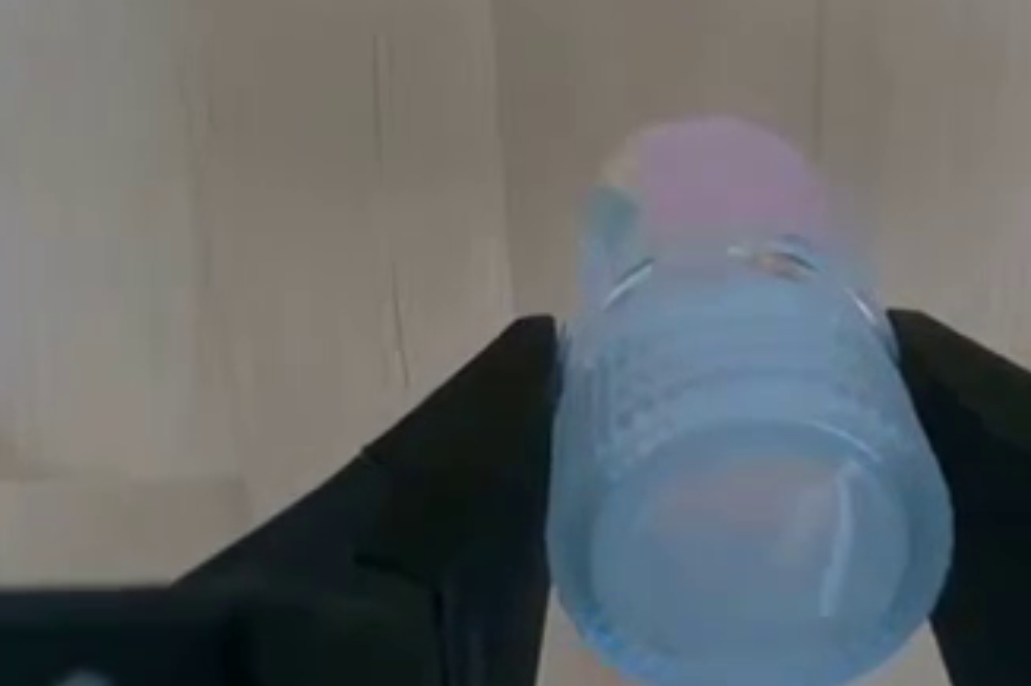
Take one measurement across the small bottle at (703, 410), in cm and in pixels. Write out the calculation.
Physical span: about 2.8 cm
Opposite edges: (561, 410), (912, 410)
Apparent span = 912 - 561 = 351 px
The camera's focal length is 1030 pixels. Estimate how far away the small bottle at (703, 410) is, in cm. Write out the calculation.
Distance = focal length * physical span / apparent span = 1030 * 2.8 / 351 = 8.2 cm
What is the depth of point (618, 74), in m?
0.150
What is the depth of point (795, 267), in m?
0.094
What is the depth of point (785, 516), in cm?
7.7
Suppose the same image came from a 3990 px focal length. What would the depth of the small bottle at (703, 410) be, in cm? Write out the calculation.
Distance = focal length * physical span / apparent span = 3990 * 2.8 / 351 = 31.8 cm
